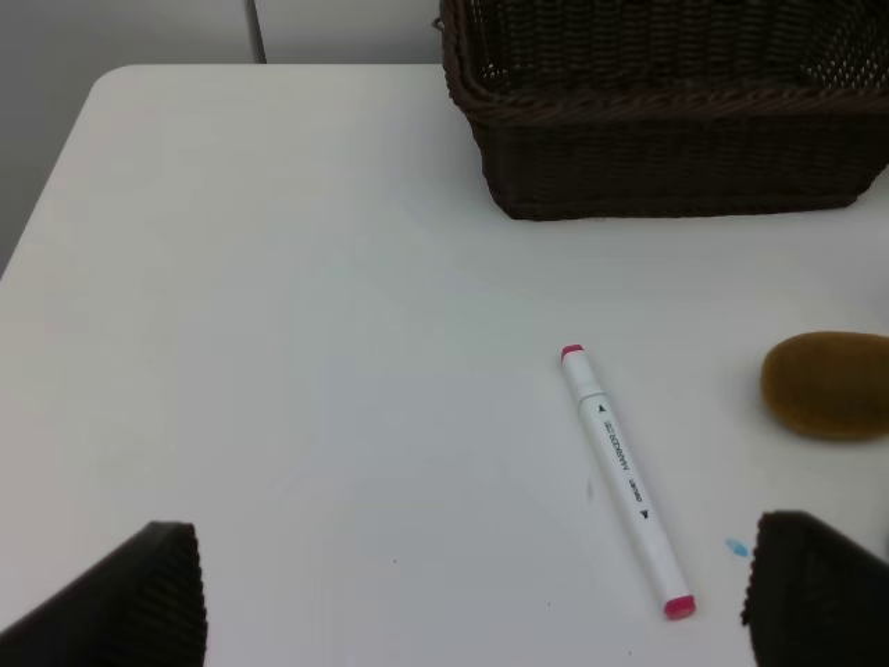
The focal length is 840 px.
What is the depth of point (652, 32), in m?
0.648
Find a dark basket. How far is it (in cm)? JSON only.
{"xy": [606, 107], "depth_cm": 46.5}
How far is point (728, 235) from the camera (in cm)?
54.4
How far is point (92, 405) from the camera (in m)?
0.454
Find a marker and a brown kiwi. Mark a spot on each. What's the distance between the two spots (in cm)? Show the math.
Marker: pixel (631, 496), depth ≈ 39.9 cm
Brown kiwi: pixel (825, 378), depth ≈ 43.1 cm
Gap across the image ≈ 11.8 cm
Depth gap = 43.1 − 39.9 = 3.2 cm
Straight-line distance = √(gap across the image² + depth gap²) = √(11.8² + 3.2²) = 12.2 cm
